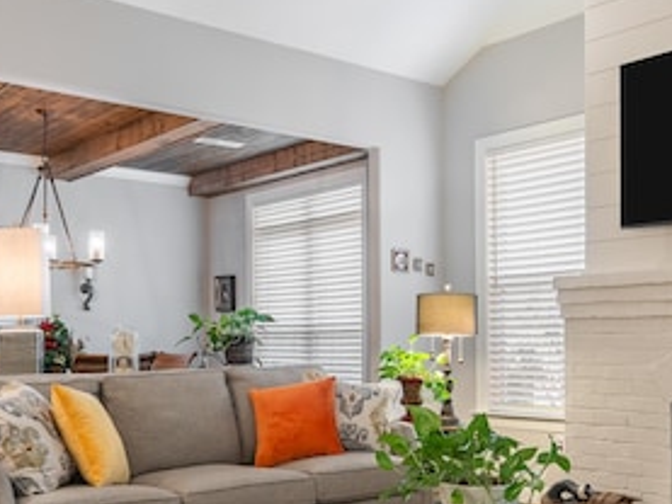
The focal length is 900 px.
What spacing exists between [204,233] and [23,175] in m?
1.95

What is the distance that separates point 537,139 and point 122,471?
3.60 meters

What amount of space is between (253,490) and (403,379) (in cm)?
219

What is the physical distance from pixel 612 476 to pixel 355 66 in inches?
129

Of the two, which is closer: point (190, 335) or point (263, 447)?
point (263, 447)

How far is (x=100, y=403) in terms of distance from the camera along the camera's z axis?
12.8 feet

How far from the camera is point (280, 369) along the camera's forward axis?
15.5ft

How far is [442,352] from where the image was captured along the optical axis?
603 centimetres

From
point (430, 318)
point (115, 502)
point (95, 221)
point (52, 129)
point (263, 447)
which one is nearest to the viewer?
point (115, 502)

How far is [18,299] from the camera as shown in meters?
4.14

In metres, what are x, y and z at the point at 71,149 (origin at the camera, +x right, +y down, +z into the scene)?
(-2.22, -0.85, 7.87)

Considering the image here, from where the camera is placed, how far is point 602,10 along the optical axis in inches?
186

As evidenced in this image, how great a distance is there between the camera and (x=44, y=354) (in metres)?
4.93

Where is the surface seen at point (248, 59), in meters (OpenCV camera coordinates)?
(-0.53, -1.17, 5.72)

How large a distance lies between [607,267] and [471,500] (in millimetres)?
2493

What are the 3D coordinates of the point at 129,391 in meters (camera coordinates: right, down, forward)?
(-0.93, 0.64, 4.11)

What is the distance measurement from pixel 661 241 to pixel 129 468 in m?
2.71

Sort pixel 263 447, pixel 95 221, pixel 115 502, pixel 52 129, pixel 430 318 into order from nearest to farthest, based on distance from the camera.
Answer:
pixel 115 502, pixel 263 447, pixel 430 318, pixel 52 129, pixel 95 221

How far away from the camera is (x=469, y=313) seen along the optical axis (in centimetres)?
579

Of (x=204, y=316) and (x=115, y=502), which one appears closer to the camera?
(x=115, y=502)

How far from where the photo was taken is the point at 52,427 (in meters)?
3.67

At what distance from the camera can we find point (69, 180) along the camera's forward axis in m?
8.39

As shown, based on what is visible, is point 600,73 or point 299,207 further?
point 299,207
